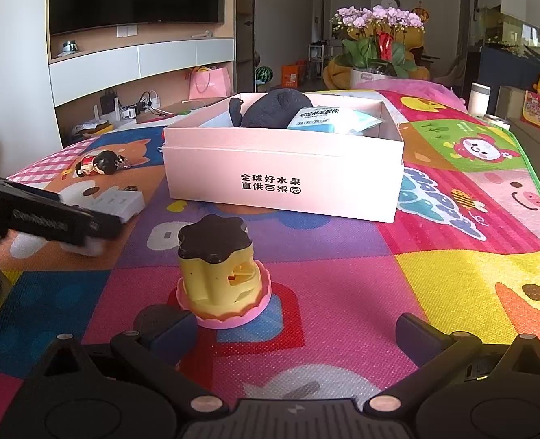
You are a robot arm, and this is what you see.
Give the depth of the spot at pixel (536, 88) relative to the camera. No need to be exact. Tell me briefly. Maybe 1.39 m.
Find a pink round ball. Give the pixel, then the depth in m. I can't see the pink round ball here.
